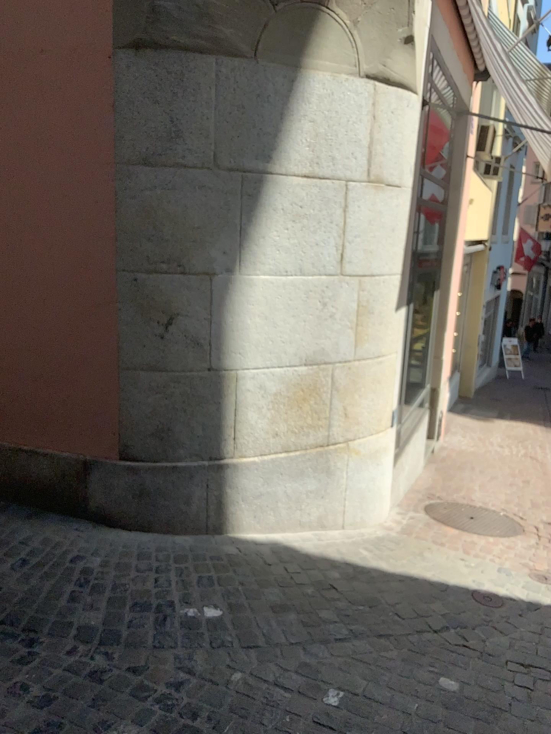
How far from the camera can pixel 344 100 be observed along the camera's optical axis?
3.25m

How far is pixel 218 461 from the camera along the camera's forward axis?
338 cm

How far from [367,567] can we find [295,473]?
66 cm

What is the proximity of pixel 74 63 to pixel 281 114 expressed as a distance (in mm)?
1016

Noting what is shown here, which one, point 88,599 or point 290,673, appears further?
point 88,599

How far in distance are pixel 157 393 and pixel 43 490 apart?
36.7 inches

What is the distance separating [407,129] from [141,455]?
93.4 inches

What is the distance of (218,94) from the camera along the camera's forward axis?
2973 mm

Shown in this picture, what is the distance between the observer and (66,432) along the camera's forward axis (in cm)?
338

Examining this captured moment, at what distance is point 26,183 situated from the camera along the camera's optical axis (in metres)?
3.15

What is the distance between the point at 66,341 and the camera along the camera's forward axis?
327 centimetres

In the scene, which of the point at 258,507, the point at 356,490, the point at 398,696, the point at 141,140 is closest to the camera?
the point at 398,696

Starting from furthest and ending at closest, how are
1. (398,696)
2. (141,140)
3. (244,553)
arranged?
(244,553)
(141,140)
(398,696)

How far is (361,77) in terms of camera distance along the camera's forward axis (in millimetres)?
3271

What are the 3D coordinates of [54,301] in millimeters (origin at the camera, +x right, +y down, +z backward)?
(-1164, -334, -3240)

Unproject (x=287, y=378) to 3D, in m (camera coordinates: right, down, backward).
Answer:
(0.06, 0.08, -3.45)

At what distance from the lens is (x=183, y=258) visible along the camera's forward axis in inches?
122

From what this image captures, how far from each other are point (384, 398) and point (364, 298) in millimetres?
710

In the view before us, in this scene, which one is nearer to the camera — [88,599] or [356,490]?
[88,599]

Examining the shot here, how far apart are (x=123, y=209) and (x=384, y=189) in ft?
4.84

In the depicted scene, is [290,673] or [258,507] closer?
[290,673]

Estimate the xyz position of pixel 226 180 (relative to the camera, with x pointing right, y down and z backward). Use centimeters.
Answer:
(-25, -92, -307)

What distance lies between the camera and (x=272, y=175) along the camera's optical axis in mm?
3148
